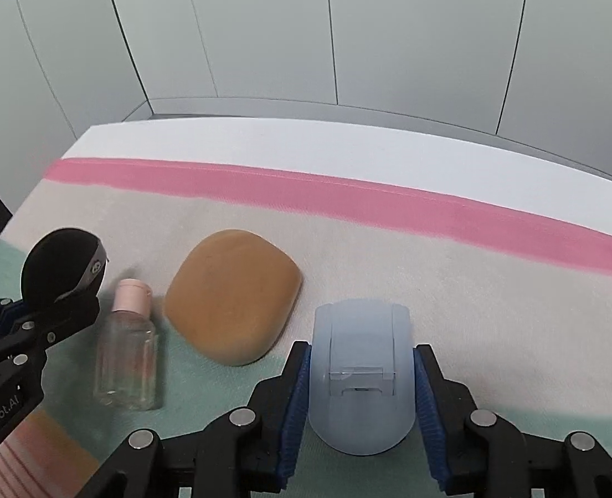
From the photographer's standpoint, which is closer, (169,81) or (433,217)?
(433,217)

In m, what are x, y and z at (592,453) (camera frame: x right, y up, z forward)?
(0.061, -0.045, 0.044)

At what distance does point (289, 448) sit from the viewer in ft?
0.244

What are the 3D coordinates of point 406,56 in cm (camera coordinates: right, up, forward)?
(23.7, 49.4, 74.3)

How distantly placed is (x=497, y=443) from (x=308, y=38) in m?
0.985

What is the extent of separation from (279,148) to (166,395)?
17.0cm

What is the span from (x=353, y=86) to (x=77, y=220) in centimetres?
84.6

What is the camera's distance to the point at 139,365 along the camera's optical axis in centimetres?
13.3

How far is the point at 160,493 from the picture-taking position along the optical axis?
2.19 inches

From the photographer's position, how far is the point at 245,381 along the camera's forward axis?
13.7 cm

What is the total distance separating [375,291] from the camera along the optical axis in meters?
0.153

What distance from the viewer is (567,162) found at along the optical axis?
0.719m

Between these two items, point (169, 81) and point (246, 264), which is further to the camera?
point (169, 81)

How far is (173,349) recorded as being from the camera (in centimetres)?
15.1

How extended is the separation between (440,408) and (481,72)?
0.858 meters

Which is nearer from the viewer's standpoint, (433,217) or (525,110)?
(433,217)

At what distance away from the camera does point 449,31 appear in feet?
2.084
